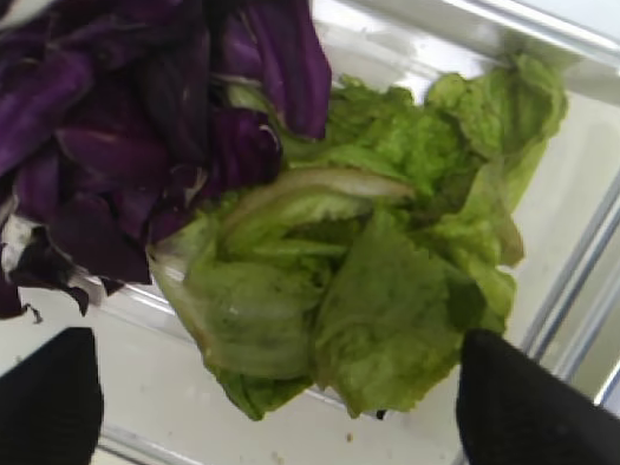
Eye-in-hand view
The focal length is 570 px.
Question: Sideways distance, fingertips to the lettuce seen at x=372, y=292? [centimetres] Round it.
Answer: The side offset from the fingertips to the lettuce seen at x=372, y=292 works out to 2 centimetres to the right.

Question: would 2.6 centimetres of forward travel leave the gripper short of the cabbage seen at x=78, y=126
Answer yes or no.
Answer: Yes

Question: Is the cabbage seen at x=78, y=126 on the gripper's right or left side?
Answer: For alignment with the cabbage seen at x=78, y=126, the direction of travel is left.

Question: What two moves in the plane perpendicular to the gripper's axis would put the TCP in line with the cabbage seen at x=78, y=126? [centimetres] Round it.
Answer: Aligning the claw with the cabbage seen at x=78, y=126 in the gripper's frame takes 5 centimetres to the left and 4 centimetres up.

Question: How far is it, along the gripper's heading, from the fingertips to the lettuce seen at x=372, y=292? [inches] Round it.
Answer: Counting only the direction the gripper points, the lettuce seen at x=372, y=292 is ahead of the jaw tips by 1 inch.

